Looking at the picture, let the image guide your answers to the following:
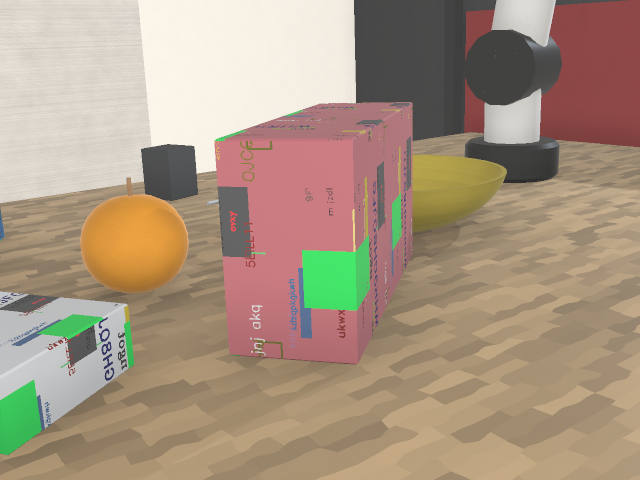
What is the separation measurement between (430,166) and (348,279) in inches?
13.19

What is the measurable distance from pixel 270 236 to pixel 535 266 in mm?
202

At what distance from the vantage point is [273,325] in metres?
0.326

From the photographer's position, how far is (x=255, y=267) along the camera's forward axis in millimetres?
321

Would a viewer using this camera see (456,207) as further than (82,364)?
Yes

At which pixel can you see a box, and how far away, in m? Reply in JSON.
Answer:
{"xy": [315, 228], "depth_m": 0.309}

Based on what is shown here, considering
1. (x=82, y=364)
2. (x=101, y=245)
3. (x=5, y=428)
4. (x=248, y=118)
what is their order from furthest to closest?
(x=248, y=118) → (x=101, y=245) → (x=82, y=364) → (x=5, y=428)

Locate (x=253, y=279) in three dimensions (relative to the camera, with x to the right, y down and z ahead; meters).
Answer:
(-0.029, 0.017, 0.322)

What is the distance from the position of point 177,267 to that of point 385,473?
0.700 ft

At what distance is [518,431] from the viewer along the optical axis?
26.3 cm

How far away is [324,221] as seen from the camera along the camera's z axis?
1.009 feet

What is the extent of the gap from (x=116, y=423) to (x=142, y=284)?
0.138m

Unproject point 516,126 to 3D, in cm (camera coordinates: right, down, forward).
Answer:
(18.5, -10.7, 70.5)

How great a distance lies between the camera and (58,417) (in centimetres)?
28.2

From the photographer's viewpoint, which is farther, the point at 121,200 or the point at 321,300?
the point at 121,200

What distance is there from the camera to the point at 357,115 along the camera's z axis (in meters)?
0.387

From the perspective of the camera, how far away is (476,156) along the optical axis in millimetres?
715

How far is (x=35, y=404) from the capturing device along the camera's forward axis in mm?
270
